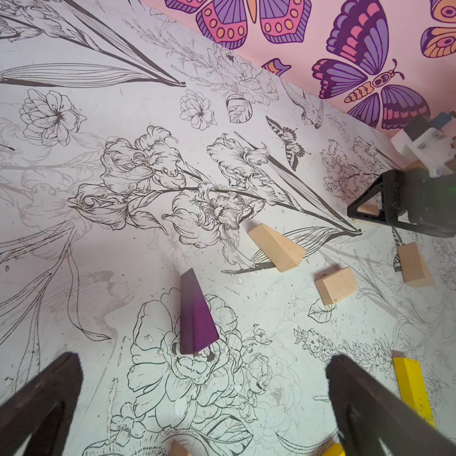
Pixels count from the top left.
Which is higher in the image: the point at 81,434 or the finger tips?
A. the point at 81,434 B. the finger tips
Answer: B
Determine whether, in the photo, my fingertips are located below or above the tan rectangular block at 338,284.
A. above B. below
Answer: B
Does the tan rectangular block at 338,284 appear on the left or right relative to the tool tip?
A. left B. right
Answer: B
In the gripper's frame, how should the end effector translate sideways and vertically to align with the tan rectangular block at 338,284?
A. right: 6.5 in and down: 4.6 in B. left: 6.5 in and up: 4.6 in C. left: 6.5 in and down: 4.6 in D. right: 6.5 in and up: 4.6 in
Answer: A
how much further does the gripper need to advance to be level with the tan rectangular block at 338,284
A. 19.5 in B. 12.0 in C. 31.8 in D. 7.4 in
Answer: D
